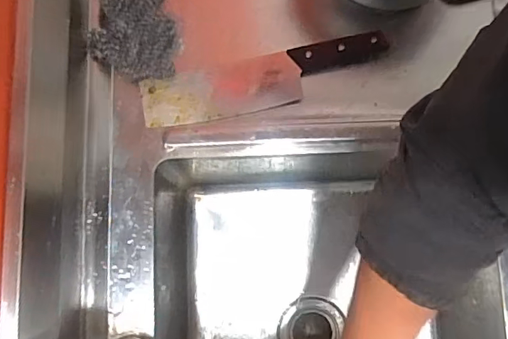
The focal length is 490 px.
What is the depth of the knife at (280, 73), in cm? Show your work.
Edges: (141, 108), (386, 51)
Physical size parallel to the image plane ≈ 31.2 cm
Apparent size = √((386 − 141)² + (108 − 51)²) = 252 px
Depth = focal length × physical size / apparent size = 490 × 31.2 / 252 = 60.7 cm
